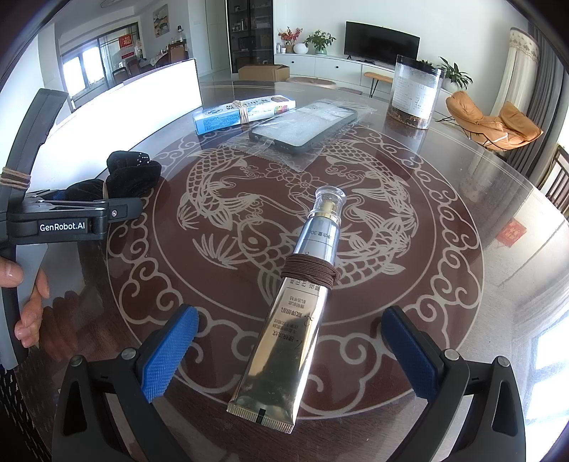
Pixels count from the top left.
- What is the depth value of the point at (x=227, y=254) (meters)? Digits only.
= 0.138
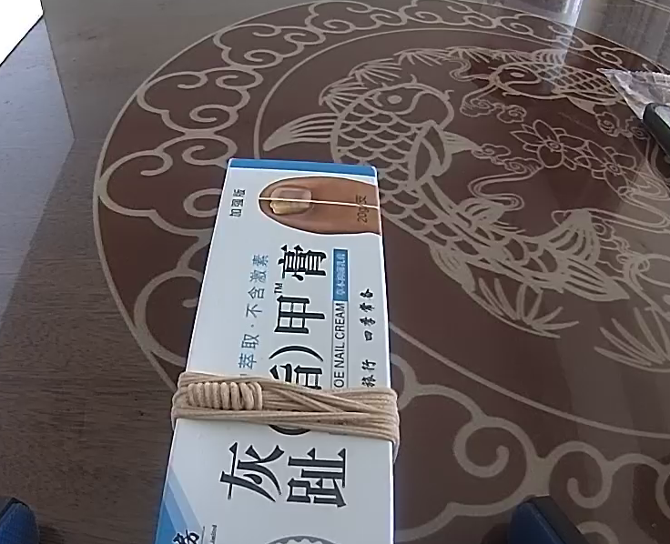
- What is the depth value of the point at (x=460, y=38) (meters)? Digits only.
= 0.285
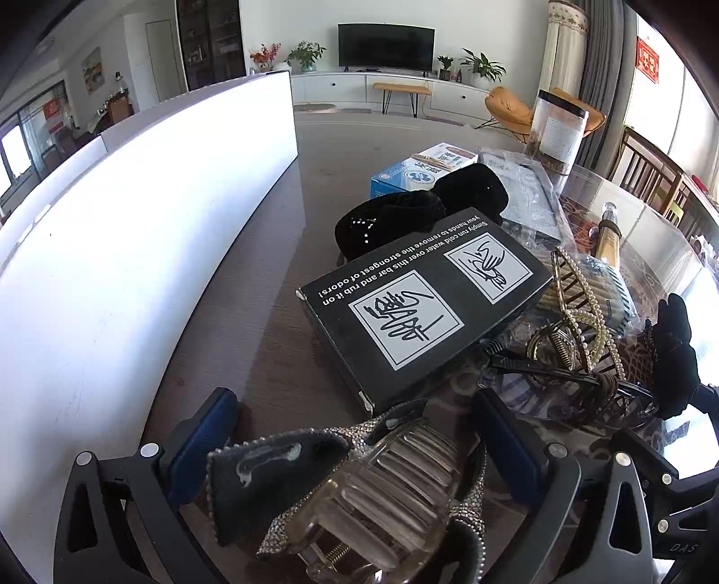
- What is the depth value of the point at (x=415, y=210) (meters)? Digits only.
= 0.127
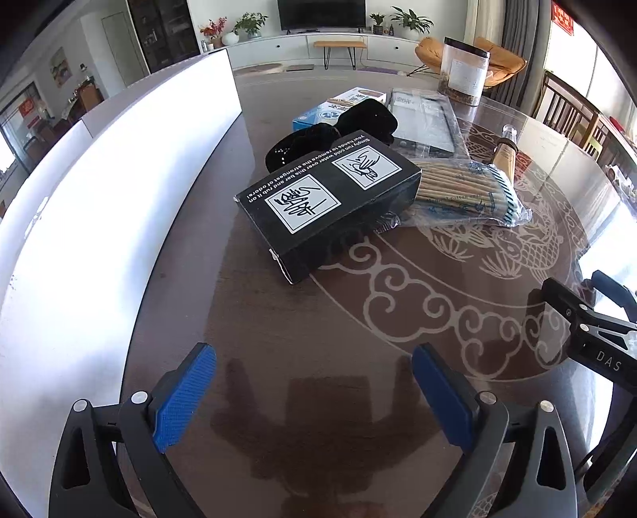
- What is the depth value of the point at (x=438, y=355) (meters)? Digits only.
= 0.096
